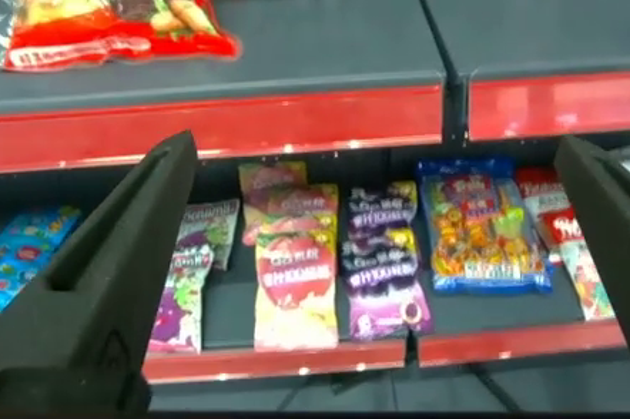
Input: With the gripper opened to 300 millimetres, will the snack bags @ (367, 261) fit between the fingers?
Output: yep
